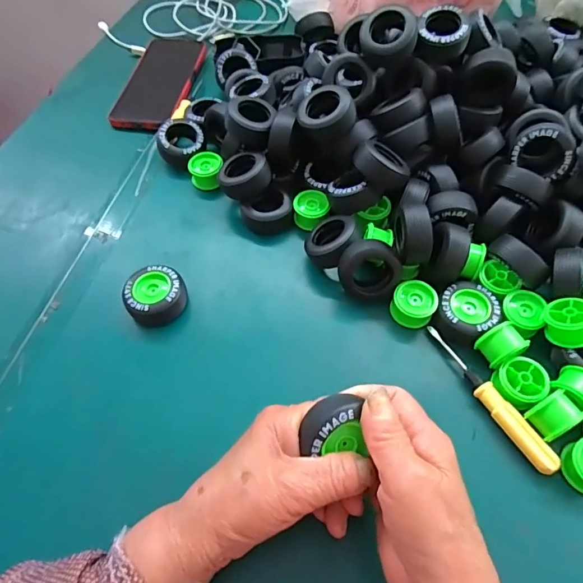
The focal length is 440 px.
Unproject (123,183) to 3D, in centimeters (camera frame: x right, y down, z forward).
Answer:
(-17.2, -11.1, 45.4)

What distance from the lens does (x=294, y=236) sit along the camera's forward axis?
41.3cm

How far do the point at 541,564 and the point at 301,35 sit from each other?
1.922 ft

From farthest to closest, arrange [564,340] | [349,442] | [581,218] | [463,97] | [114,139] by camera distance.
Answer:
[114,139] → [463,97] → [581,218] → [564,340] → [349,442]

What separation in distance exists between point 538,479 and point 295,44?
52.3cm

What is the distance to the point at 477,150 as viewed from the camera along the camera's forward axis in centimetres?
39.4

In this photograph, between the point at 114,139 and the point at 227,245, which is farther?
the point at 114,139

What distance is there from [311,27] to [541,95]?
283 millimetres

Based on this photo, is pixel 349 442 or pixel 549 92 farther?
pixel 549 92

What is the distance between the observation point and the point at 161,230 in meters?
0.421

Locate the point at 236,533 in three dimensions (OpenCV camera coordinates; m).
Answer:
(-0.027, 0.122, 0.222)

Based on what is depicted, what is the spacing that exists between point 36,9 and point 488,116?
3.775ft

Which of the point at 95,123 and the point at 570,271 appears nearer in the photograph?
the point at 570,271

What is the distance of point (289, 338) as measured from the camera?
0.351m

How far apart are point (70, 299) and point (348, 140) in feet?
0.910

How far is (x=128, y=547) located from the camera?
0.755 feet

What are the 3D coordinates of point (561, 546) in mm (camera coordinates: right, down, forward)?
(172, 162, 282)

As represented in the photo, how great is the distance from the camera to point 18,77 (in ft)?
3.712

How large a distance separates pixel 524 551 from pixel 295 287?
0.243 m

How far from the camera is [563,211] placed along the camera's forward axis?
36.3cm

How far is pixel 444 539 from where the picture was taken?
20.1 cm

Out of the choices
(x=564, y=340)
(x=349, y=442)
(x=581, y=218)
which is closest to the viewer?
(x=349, y=442)

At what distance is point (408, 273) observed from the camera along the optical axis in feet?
1.262
